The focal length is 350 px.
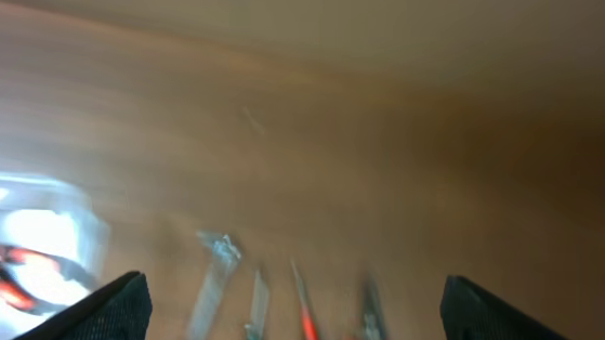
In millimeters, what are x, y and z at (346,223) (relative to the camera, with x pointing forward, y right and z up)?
(411, 51, -62)

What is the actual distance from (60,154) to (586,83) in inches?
25.69

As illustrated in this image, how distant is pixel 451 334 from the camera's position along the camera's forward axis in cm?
9.0

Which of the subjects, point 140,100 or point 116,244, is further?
point 140,100

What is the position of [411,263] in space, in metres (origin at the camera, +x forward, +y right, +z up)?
(0.407, 0.125, -0.107)

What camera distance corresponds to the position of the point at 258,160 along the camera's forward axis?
42.0 centimetres

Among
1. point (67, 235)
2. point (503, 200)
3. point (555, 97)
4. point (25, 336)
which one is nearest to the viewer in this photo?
point (25, 336)

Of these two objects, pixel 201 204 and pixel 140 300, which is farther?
pixel 201 204

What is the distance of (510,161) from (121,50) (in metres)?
0.533

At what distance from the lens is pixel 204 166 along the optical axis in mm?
408

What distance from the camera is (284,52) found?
476 millimetres

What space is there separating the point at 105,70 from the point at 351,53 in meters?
0.314

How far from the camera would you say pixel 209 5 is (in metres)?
0.416

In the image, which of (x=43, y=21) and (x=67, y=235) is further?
(x=43, y=21)

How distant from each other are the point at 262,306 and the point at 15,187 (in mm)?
292

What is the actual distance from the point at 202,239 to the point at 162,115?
0.160m

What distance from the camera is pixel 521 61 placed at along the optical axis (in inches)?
17.11

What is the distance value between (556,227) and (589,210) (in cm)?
6.1

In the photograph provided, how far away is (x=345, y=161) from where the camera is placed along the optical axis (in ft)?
1.435

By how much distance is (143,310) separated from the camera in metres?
0.092

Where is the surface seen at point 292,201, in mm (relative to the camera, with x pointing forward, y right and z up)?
(409, -11, -37)

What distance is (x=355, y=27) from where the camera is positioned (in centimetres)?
42.0

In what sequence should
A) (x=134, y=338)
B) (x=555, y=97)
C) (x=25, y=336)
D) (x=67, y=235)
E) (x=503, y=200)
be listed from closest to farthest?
(x=25, y=336)
(x=134, y=338)
(x=67, y=235)
(x=503, y=200)
(x=555, y=97)
